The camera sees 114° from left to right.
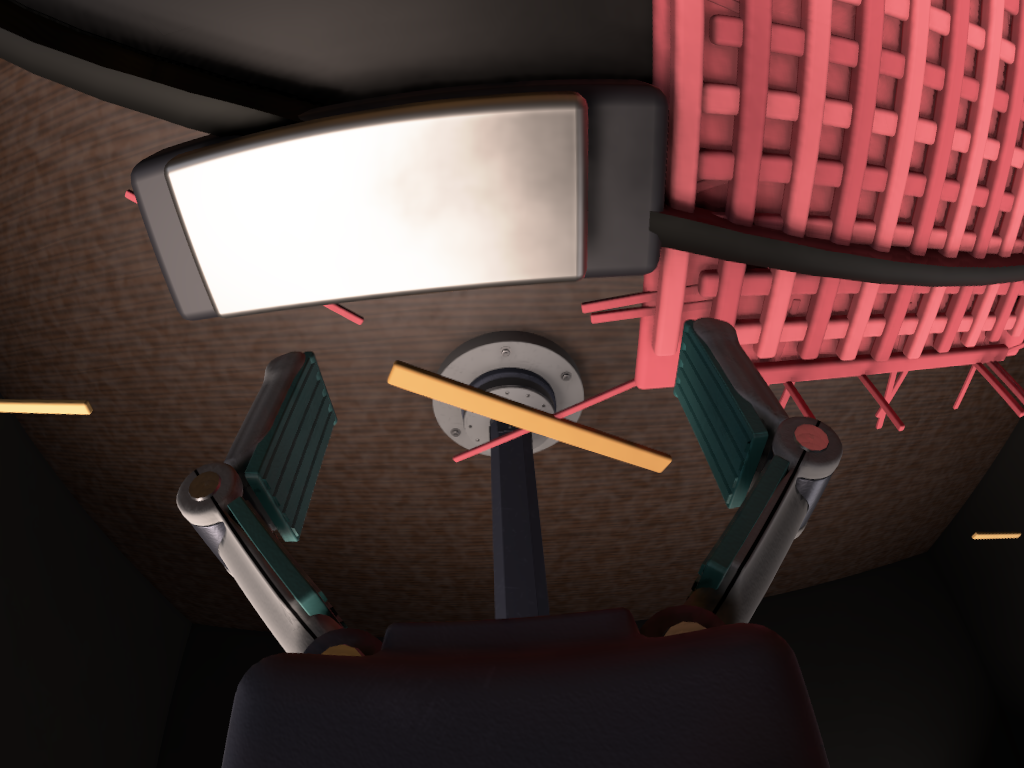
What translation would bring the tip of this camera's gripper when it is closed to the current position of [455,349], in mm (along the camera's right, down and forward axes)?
(-125, -74, 1025)

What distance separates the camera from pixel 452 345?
1.161 metres

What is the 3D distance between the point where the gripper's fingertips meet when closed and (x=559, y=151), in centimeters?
7.4

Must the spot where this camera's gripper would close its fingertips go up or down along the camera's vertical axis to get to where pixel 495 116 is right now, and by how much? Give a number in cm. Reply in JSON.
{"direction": "up", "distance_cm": 7.8}

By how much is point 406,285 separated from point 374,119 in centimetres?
6.1

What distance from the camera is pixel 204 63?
0.162m

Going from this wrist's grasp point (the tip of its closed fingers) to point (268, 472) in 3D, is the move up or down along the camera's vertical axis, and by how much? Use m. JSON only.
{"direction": "down", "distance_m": 0.022}

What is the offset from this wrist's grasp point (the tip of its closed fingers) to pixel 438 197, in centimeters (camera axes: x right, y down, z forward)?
(-2.1, -5.7, 2.4)

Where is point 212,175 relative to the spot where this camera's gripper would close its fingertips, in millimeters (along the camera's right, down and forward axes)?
(-100, -68, 10)

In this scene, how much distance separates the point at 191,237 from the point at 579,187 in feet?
0.463

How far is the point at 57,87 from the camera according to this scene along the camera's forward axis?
2.197 feet

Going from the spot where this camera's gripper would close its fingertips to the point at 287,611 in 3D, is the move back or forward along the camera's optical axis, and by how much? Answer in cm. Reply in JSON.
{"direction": "back", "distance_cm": 6.3}

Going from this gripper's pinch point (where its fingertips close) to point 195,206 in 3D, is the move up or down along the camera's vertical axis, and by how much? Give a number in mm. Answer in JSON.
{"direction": "up", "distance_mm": 59}

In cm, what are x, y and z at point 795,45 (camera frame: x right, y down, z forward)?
(11.4, -13.6, 15.4)

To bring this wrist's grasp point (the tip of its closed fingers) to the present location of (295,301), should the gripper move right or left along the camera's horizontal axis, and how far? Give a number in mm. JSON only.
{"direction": "left", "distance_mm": 79}

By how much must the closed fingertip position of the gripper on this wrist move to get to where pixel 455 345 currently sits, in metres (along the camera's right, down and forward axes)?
(-0.125, -0.083, 1.025)

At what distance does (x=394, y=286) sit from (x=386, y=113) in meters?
0.063

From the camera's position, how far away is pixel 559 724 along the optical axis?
45 mm

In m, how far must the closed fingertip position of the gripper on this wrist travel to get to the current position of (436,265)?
0.060

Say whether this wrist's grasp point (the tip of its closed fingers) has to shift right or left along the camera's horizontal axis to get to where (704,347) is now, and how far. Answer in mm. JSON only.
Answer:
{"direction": "right", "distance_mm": 49}
